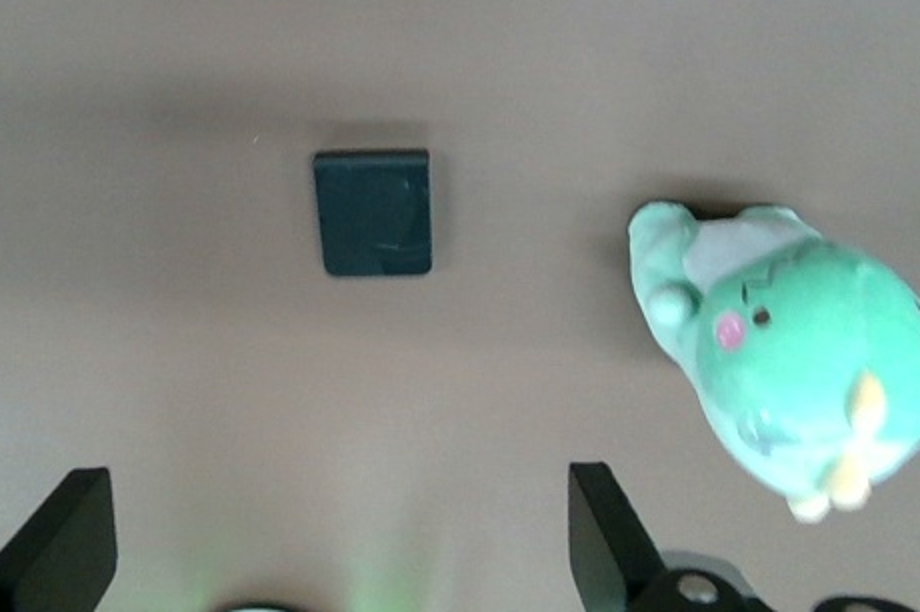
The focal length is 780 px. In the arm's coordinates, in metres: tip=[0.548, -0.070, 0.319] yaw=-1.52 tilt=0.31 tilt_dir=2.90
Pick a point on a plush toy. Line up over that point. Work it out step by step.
Plush toy: at (797, 375)
Where the gripper would land: (417, 77)
Error right in the picture ≈ 0.172 m
Error up in the picture ≈ -0.084 m
Picture right, in the arm's axes = (cos(yaw), sin(yaw)) = (cos(-1.52), sin(-1.52)) = (0.051, -0.999)
Picture up, in the arm's axes = (-sin(yaw), cos(yaw)) = (0.999, 0.051)
Move = error right × picture right + error up × picture up = 0.172 × (0.051, -0.999) + (-0.084) × (0.999, 0.051) = (-0.075, -0.176) m
Goal = tip + move = (0.548, -0.070) + (-0.075, -0.176) = (0.473, -0.246) m
Distance to move = √((-0.075)² + (-0.176)²) = 0.191 m
Lined up before the move (within 0.02 m)? 0.191 ≥ 0.02, so no
